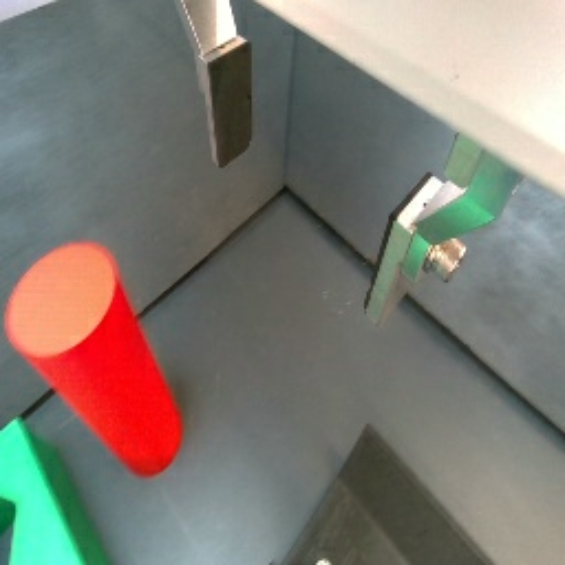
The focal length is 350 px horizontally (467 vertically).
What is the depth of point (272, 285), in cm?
35.6
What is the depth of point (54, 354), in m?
0.152
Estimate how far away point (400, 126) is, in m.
0.336
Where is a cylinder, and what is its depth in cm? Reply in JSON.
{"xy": [69, 316], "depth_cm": 16.0}
